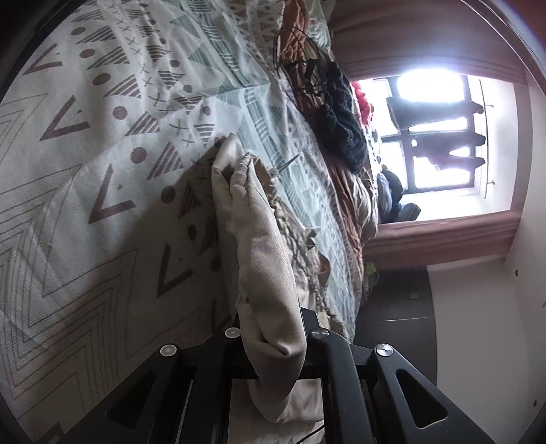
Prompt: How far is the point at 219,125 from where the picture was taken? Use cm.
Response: 25.3 cm

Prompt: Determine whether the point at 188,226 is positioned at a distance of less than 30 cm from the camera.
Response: yes

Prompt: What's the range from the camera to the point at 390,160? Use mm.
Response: 2197 mm

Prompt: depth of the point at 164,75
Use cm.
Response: 16.4 cm

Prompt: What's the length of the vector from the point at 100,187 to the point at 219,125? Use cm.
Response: 19.3 cm

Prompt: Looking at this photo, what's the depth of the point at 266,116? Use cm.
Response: 39.3 cm

